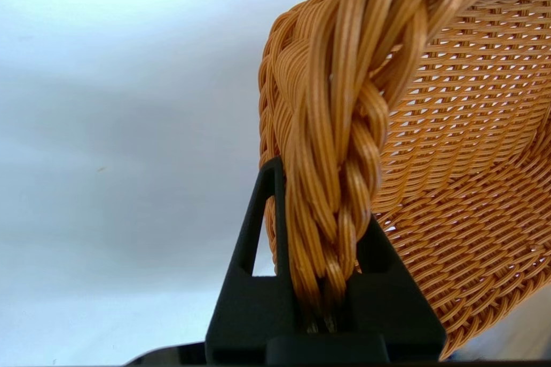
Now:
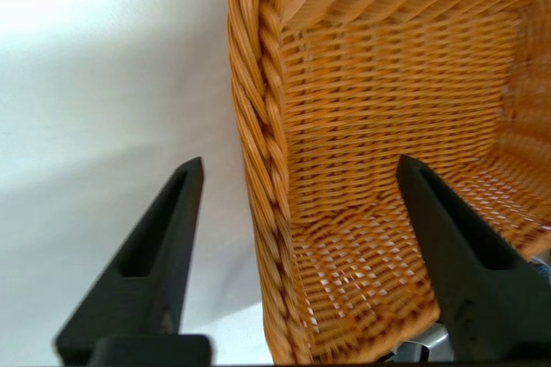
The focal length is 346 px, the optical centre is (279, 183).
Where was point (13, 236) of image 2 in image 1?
[117, 154]
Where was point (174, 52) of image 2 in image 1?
[252, 75]
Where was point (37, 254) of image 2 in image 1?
[124, 172]
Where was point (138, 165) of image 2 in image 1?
[206, 136]
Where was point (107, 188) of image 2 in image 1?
[182, 144]
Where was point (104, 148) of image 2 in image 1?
[192, 118]
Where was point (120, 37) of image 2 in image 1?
[227, 57]
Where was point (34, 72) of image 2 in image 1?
[176, 60]
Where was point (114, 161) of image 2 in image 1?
[194, 128]
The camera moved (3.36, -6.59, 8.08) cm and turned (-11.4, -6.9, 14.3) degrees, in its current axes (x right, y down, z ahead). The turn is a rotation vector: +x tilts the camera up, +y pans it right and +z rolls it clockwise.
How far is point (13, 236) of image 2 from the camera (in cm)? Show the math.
In image 1: (117, 154)
Lens distortion: small
With the camera's turn undone = (117, 154) rotated by (11.4, 6.9, -14.3) degrees = (151, 122)
Disparity in x = 151 - 13 = 138 px
Pixels from centre = 151 - 279 = -128 px
Depth = (focal length * move right - pixels from centre * move ahead) / disparity = (346 * 3.36 - (-128) * 8.08) / 138 = (1162.56 - (-1034.24)) / 138 = 2196.8 / 138 = 15.9 cm
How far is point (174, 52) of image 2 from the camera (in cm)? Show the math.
In image 1: (252, 75)
Lens distortion: small
With the camera's turn undone = (252, 75) rotated by (11.4, 6.9, -14.3) degrees = (256, 1)
Disparity in x = 256 - 174 = 82 px
Pixels from centre = 256 - 279 = -23 px
Depth = (focal length * move right - pixels from centre * move ahead) / disparity = (346 * 3.36 - (-23) * 8.08) / 82 = (1162.56 - (-185.84)) / 82 = 1348.4 / 82 = 16.4 cm
